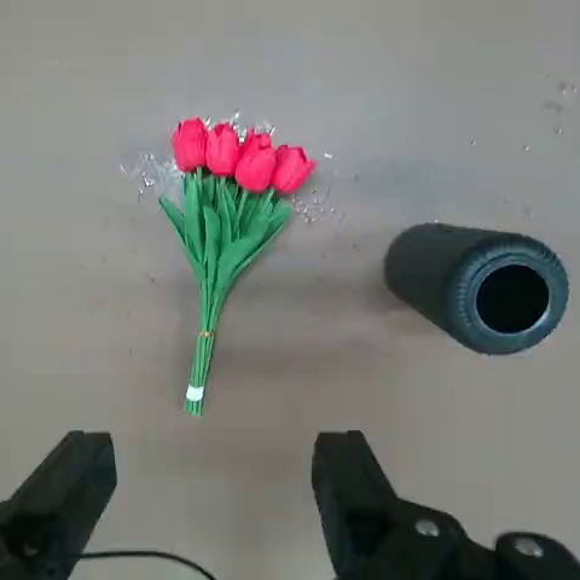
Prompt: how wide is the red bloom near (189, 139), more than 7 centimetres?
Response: No

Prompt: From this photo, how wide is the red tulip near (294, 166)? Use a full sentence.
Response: In reality, the red tulip near (294, 166) is 3.4 centimetres wide.

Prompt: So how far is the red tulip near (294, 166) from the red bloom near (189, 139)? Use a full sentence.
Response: From the red tulip near (294, 166) to the red bloom near (189, 139) it is 11.3 centimetres.

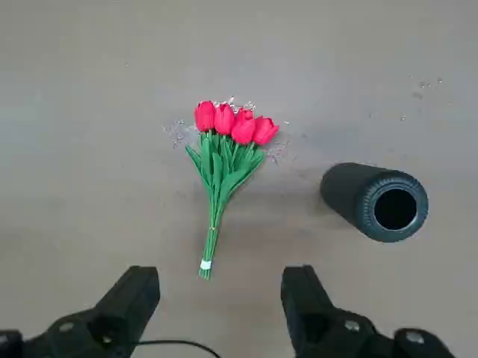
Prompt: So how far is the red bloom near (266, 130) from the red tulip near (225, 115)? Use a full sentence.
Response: From the red bloom near (266, 130) to the red tulip near (225, 115) it is 7.6 centimetres.

